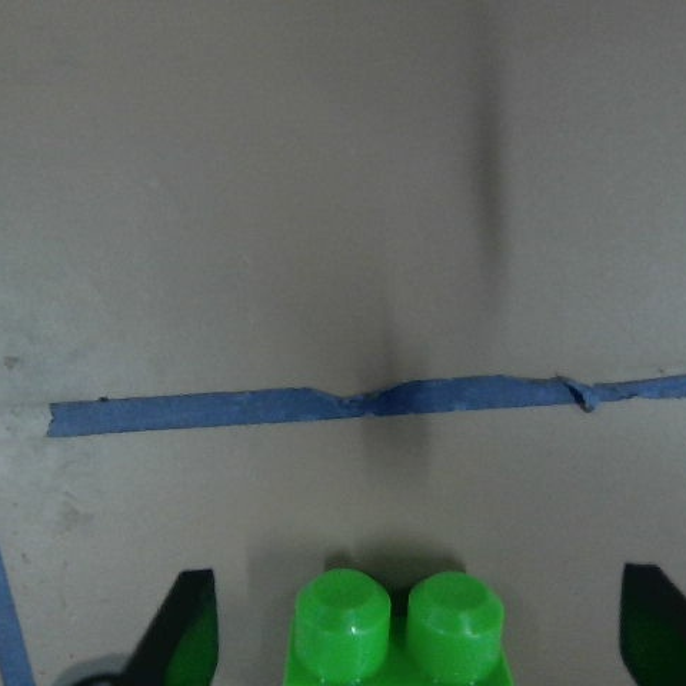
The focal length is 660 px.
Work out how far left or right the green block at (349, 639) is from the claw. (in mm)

17 to the left

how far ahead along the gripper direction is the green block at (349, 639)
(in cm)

1.3

